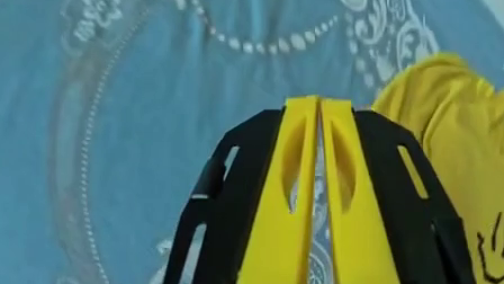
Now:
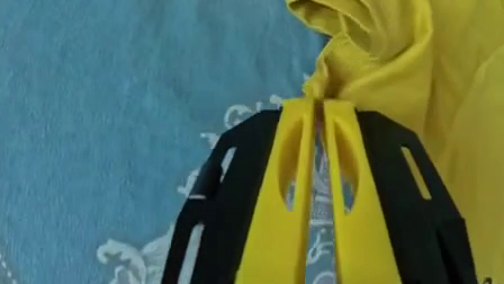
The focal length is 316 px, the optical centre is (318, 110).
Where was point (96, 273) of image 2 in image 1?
[155, 260]
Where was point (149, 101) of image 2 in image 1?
[202, 160]
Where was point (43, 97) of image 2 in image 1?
[138, 148]
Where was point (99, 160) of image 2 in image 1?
[169, 191]
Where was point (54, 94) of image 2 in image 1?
[146, 147]
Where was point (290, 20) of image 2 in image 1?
hidden
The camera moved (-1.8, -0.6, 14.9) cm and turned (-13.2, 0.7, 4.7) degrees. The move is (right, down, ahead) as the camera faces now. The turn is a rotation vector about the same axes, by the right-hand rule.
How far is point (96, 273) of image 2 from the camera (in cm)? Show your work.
In image 1: (155, 260)
Lens distortion: too large to triangulate
Depth ≈ 16.3 cm
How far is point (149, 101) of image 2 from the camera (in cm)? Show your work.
In image 1: (202, 160)
Lens distortion: too large to triangulate
Depth ≈ 20.0 cm
